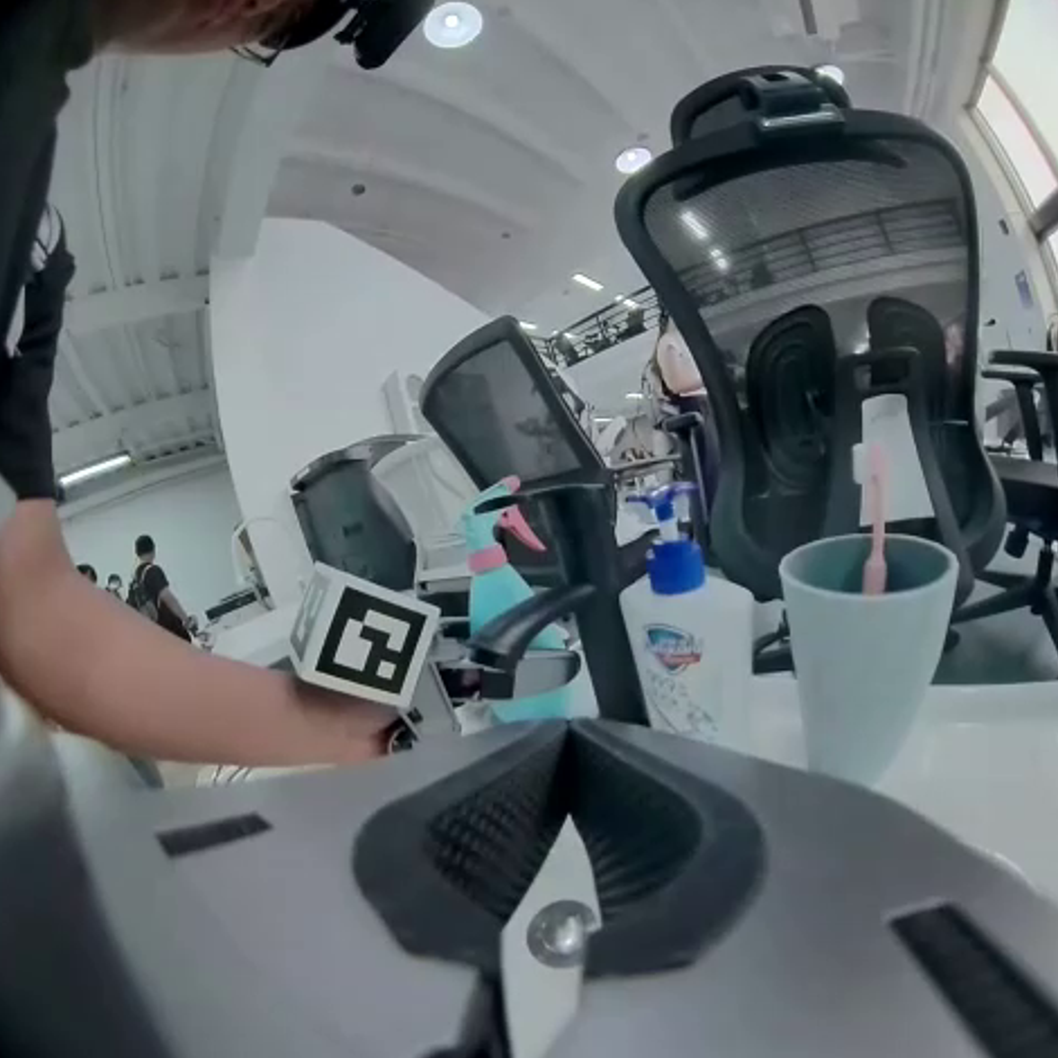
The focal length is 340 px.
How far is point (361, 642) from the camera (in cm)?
17.1
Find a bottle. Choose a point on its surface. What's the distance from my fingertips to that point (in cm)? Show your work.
Where the fingertips would meet: at (549, 713), depth ≈ 10.7 cm
Bottle: at (687, 620), depth ≈ 16.1 cm
Forward = object depth - fingertip depth = 16.1 - 10.7 = 5.4 cm
Right of the fingertips ≈ 6.4 cm
Down from the fingertips ≈ -2.0 cm
Straight-line distance = sqrt(forward^2 + right^2 + down^2) = sqrt(5.4^2 + 6.4^2 + (-2.0)^2) = 8.6 cm
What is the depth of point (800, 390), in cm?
39.5
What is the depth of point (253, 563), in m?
1.292
